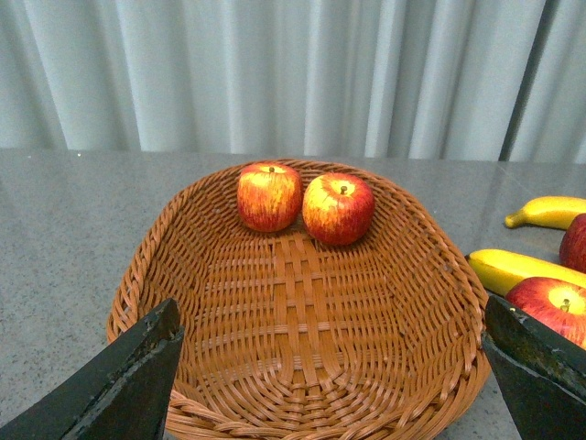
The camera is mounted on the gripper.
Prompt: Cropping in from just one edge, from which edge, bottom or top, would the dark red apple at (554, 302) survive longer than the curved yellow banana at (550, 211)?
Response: top

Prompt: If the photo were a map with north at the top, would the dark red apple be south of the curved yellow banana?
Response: yes

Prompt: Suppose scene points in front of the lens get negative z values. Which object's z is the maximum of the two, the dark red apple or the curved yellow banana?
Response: the dark red apple

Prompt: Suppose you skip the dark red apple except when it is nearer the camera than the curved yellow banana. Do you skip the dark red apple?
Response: no

